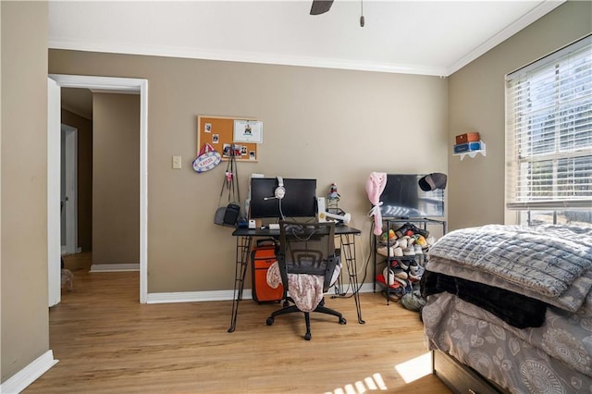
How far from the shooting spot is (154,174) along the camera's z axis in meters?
2.66

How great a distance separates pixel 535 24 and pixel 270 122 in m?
2.32

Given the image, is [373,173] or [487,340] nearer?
[487,340]

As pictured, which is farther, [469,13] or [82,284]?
[82,284]

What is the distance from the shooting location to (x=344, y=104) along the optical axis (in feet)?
9.59

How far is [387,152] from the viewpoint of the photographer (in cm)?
300

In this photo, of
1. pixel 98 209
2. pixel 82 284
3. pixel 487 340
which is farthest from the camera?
pixel 98 209

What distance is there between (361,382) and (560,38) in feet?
8.92

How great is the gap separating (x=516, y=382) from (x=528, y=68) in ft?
7.63

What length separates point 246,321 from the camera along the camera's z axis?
2258mm

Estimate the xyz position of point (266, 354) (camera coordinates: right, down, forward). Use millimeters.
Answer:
(-194, 1048, 1791)

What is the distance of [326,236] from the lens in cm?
202

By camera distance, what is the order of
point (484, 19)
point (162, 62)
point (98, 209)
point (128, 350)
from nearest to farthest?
1. point (128, 350)
2. point (484, 19)
3. point (162, 62)
4. point (98, 209)

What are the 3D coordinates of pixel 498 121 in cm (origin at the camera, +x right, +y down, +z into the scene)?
(182, -68, 243)

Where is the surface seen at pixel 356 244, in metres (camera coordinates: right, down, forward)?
(0.66, 0.52, 2.94)

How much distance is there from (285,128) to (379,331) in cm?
206

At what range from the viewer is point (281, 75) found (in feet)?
9.23

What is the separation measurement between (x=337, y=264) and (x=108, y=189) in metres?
3.41

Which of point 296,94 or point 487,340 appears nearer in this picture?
point 487,340

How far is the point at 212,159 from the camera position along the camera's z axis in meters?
2.69

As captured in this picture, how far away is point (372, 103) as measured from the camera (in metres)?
2.97

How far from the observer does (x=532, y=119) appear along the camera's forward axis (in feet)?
7.16

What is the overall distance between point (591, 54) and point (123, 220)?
4950 millimetres
